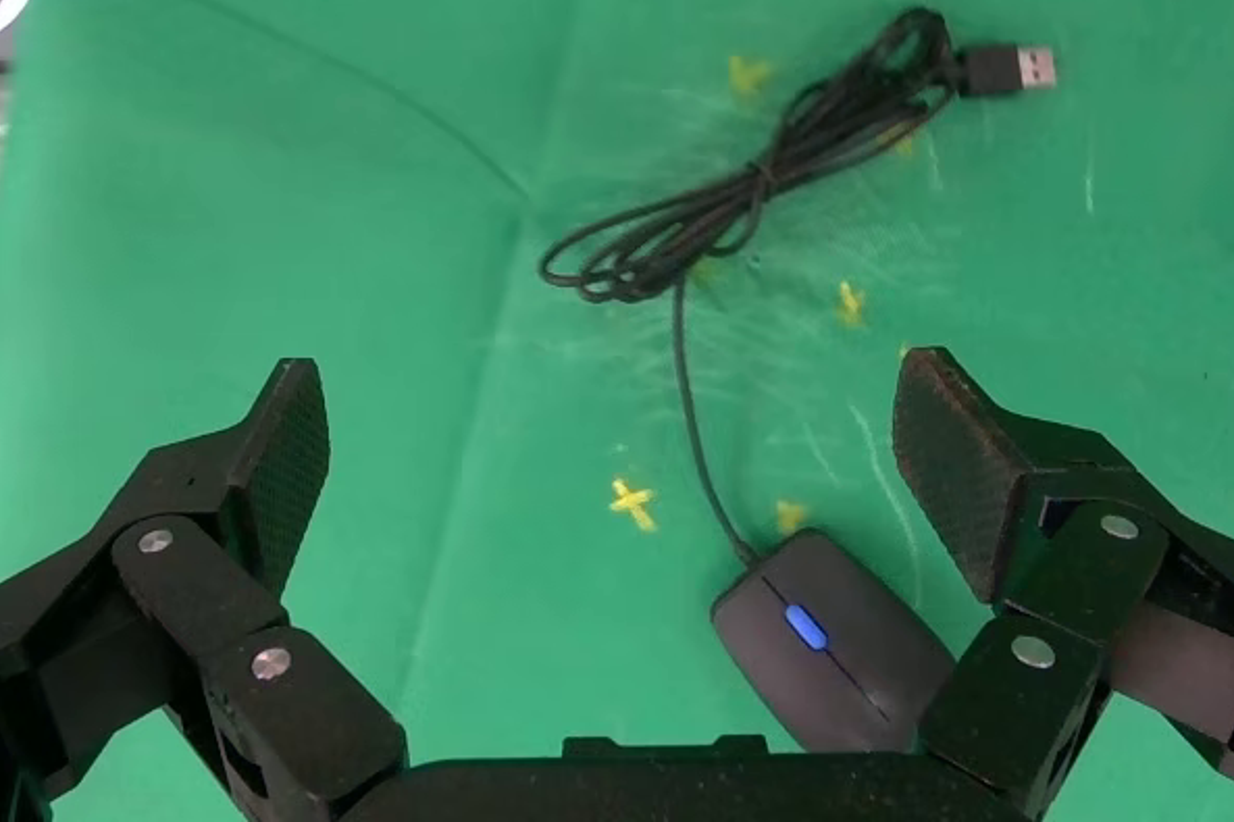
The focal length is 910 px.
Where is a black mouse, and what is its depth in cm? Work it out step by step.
Position in the image: (835, 650)
Endpoints: (774, 710), (895, 597)
Apparent size = sqrt((895 - 774)**2 + (710 - 597)**2) = 166 px
True size ~ 5.8 cm
Distance = focal length * true size / apparent size = 910 * 5.8 / 166 = 31.8 cm
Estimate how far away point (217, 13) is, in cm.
26.3
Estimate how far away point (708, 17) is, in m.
0.280
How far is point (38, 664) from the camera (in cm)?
8.9
